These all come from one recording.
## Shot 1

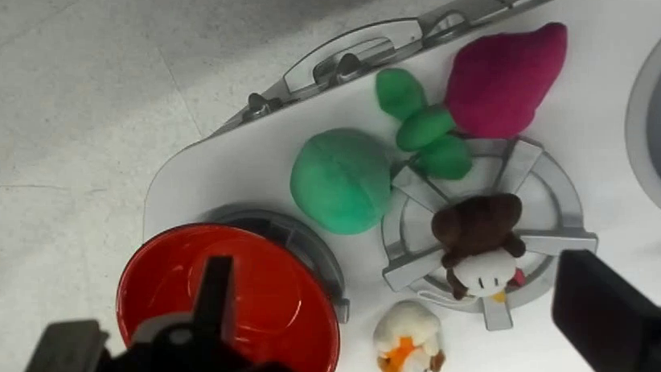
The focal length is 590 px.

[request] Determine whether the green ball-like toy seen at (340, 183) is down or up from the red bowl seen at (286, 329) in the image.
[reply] up
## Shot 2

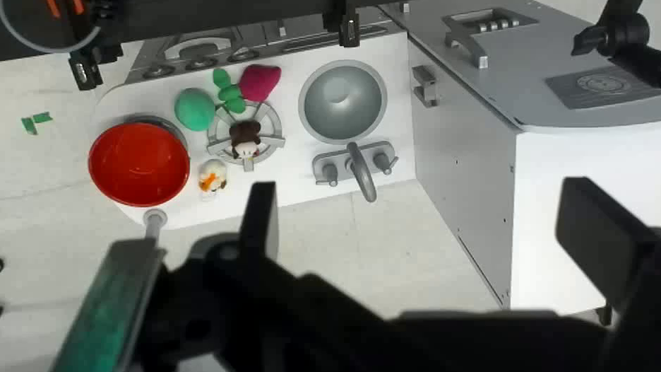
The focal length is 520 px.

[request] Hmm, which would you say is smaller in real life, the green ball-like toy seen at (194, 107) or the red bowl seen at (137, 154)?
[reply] green ball-like toy
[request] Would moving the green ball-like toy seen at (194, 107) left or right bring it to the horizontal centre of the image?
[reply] right
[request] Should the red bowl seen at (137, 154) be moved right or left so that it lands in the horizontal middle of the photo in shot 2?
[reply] right
